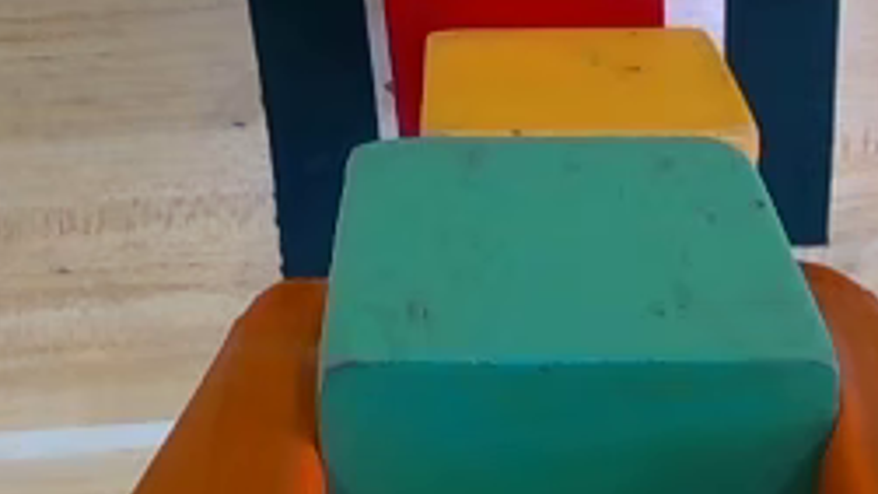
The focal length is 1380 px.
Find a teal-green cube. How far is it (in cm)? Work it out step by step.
Position in the image: (582, 390)
Edge pixels: (320, 409), (834, 409)
Span in pixels = 834 - 320 = 514 px
Actual span ≈ 3.9 cm
Distance from the camera = focal length · actual span / span in pixels = 1380 · 3.9 / 514 = 10.5 cm
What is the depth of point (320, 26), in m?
0.24
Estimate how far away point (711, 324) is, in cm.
10.8
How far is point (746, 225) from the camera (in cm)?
12.2
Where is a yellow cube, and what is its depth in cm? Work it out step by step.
Position in the image: (494, 78)
Edge pixels: (429, 72), (739, 95)
Span in pixels = √((739 - 429)² + (95 - 72)²) = 311 px
Actual span ≈ 4.1 cm
Distance from the camera = focal length · actual span / span in pixels = 1380 · 4.1 / 311 = 18.2 cm
